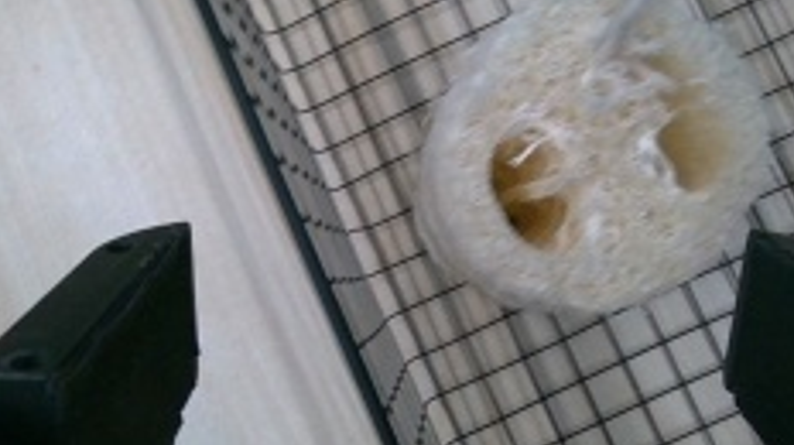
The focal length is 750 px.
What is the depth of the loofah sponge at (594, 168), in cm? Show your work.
Physical span ≈ 5.7 cm
Endpoints: (518, 16), (656, 291)
Span in pixels = √((656 - 518)² + (291 - 16)²) = 308 px
Distance from the camera = focal length × physical span / span in pixels = 750 × 5.7 / 308 = 13.9 cm
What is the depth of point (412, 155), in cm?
22.0
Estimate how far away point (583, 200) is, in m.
0.137
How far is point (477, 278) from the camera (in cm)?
14.4
